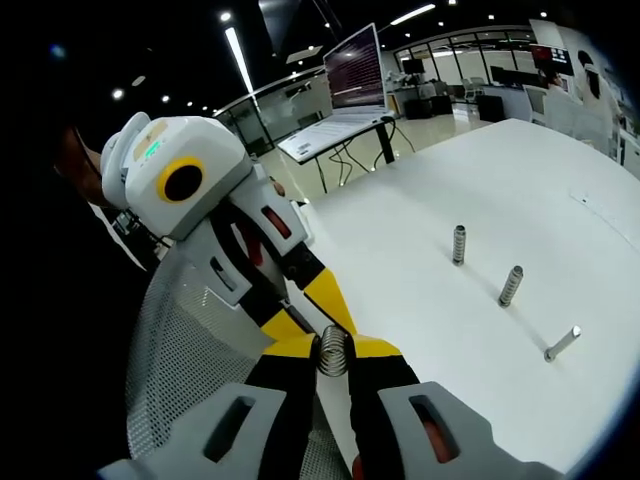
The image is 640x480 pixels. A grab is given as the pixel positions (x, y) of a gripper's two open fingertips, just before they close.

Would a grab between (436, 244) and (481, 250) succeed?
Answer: Yes

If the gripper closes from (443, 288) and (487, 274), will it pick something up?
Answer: No

